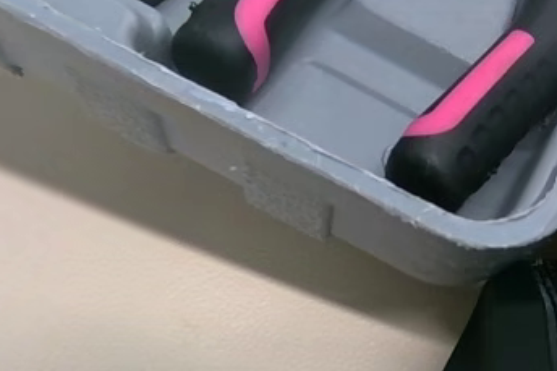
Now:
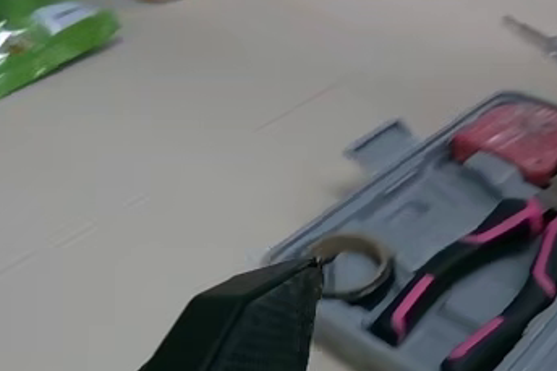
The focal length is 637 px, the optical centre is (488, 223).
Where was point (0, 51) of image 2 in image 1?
out of view
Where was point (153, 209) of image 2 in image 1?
out of view
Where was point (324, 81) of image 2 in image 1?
out of view
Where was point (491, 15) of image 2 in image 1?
out of view
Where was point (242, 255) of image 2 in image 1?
out of view
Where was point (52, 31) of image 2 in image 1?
out of view
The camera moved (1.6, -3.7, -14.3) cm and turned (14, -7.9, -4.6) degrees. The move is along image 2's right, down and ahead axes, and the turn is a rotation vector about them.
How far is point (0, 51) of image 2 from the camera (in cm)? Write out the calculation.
In image 1: out of view, so can't triangulate
Depth ≈ 42.7 cm
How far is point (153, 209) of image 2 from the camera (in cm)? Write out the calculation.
In image 1: out of view, so can't triangulate
Depth ≈ 31.8 cm
